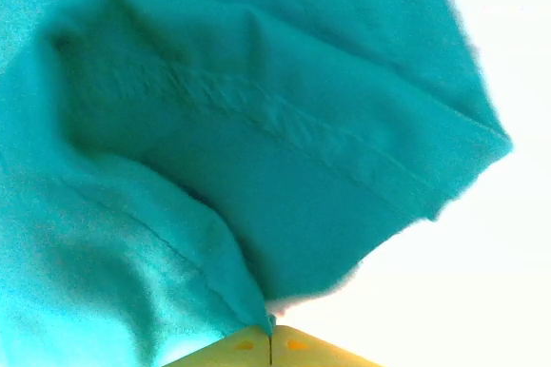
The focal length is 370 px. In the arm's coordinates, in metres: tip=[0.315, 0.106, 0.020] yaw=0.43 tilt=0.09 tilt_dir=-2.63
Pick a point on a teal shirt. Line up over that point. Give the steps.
Teal shirt: pixel (245, 165)
Going straight down, the gripper lands at: (274, 313)
Error right in the image ≈ -0.007 m
Error up in the image ≈ 0.043 m
Image right, in the arm's axes = (cos(yaw), sin(yaw)) = (cos(0.43), sin(0.43)) = (0.909, 0.417)
Image up, in the arm's axes = (-sin(yaw), cos(yaw)) = (-0.417, 0.909)
Move = error right × image right + error up × image up = -0.007 × (0.909, 0.417) + 0.043 × (-0.417, 0.909) = (-0.024, 0.036) m
Target = tip + move = (0.315, 0.106) + (-0.024, 0.036) = (0.291, 0.142) m
Distance to move = √((-0.024)² + 0.036²) = 0.043 m
Lined up before moving (within 0.02 m)? 0.043 ≥ 0.02, so no
